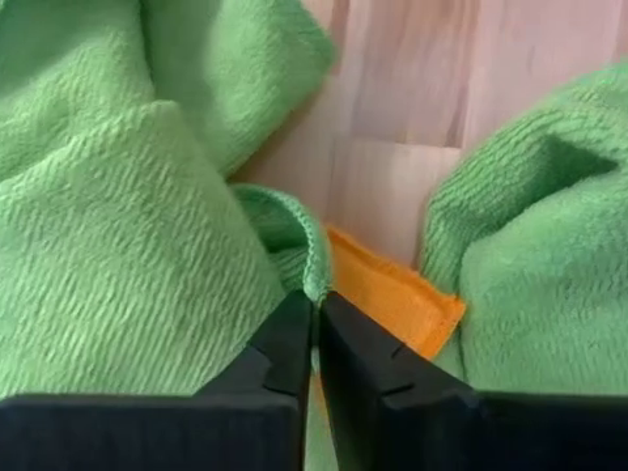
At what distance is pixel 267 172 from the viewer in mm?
151

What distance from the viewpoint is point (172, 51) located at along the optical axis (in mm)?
130

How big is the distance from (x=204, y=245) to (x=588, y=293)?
0.103 metres

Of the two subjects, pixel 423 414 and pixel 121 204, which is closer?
pixel 423 414

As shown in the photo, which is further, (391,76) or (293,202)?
(391,76)

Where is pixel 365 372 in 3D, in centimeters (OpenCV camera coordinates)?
(0.8, 2.1, 6.5)

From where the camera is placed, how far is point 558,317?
0.126 metres

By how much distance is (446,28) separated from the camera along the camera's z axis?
5.78 inches

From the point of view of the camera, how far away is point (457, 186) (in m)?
0.135

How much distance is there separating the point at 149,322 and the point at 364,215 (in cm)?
8.1

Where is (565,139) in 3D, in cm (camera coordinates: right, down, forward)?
(6.1, -2.3, 10.8)

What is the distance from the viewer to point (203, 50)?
0.129 m

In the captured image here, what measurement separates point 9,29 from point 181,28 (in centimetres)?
4.7

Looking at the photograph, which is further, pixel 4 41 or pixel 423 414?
pixel 4 41

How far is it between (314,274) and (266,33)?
0.240 feet

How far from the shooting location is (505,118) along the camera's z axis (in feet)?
0.485

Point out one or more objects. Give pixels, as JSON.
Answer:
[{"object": "folded hem", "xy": [306, 255]}]

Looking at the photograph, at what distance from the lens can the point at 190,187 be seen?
0.109 metres
